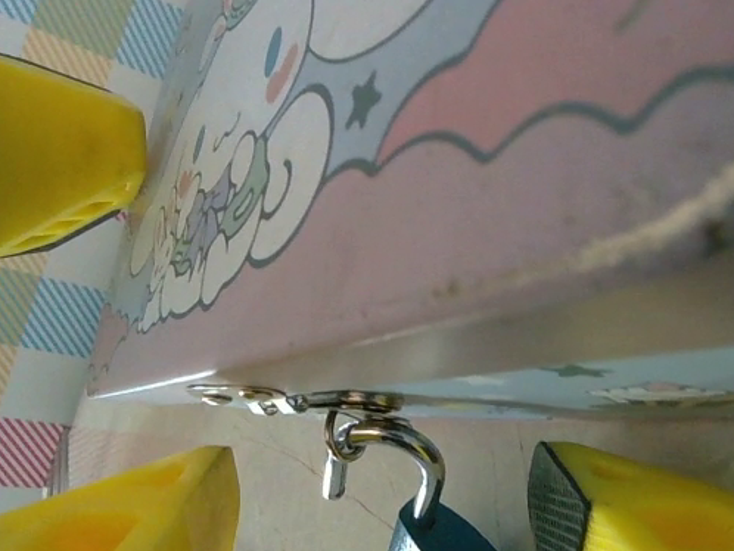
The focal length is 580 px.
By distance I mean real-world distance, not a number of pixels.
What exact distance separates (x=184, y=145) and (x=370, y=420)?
72 millimetres

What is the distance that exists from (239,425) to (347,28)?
21.6 cm

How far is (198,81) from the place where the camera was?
0.132 metres

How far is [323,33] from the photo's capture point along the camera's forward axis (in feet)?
0.229

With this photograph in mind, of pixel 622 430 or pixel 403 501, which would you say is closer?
pixel 622 430

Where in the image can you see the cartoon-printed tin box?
[603,106]

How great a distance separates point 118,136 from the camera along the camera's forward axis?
153 millimetres

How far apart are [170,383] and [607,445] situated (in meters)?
0.077

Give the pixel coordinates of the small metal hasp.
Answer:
(296, 401)

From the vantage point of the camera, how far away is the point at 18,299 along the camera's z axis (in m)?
0.665

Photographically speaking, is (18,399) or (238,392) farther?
(18,399)

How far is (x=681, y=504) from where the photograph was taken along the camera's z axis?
0.236ft

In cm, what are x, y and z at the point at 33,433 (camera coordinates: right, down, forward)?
(-40.3, 19.1, 70.6)

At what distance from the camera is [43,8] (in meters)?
0.614

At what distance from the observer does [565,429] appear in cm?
11.4

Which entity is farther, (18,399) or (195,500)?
(18,399)

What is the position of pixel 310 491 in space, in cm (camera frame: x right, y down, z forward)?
(-1.8, 7.0, 18.9)

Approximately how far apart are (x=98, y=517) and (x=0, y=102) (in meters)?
0.117

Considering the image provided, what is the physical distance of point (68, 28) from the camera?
62.9 cm
